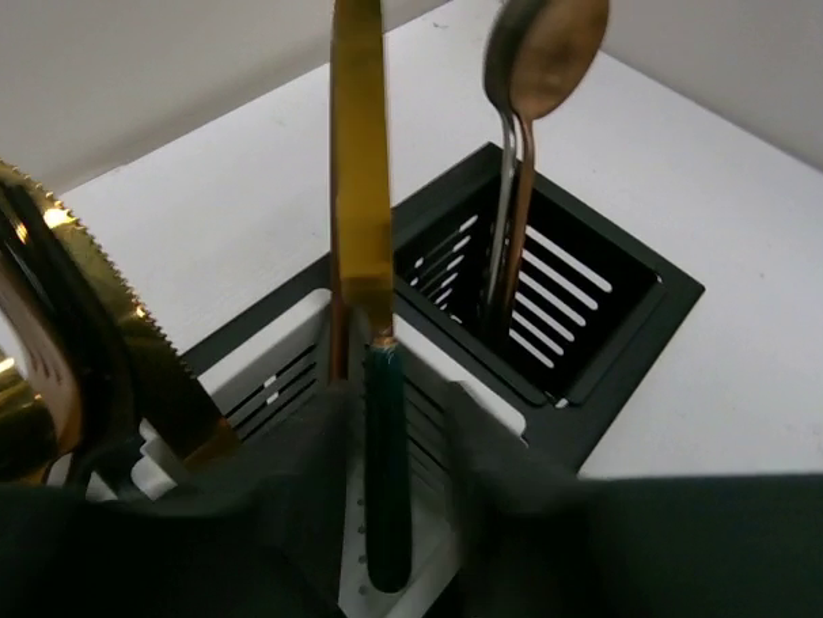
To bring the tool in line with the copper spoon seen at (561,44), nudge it right.
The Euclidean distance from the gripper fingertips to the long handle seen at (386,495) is forty millimetres.
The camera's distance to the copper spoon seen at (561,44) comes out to one hundred eighty-seven millimetres.
